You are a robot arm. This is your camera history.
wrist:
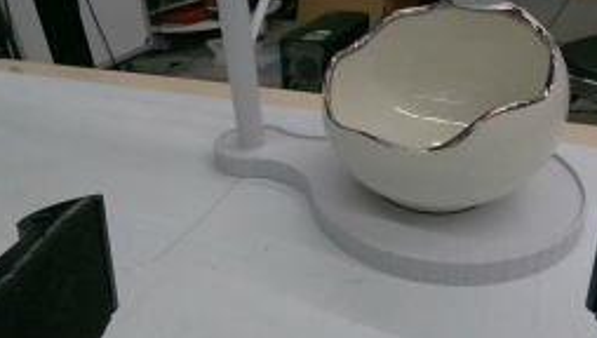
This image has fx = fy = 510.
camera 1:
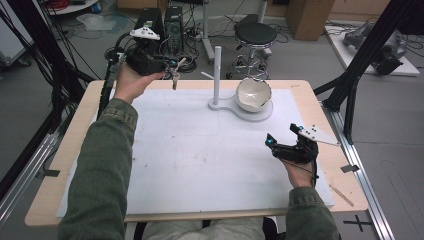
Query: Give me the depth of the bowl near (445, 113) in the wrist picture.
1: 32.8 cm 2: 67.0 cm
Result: 1: 32.8 cm
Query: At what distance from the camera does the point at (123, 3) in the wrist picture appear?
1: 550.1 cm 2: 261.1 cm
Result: 2: 261.1 cm
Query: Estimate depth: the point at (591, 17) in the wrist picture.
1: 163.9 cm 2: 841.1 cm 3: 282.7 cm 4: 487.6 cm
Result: 1: 163.9 cm
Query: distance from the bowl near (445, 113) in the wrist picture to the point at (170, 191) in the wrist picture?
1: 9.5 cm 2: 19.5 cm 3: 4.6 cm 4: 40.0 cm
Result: 2: 19.5 cm
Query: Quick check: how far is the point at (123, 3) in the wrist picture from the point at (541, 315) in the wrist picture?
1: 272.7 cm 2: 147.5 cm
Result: 1: 272.7 cm
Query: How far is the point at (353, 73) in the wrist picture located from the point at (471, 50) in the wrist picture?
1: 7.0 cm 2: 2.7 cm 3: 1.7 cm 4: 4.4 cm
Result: 1: 7.0 cm
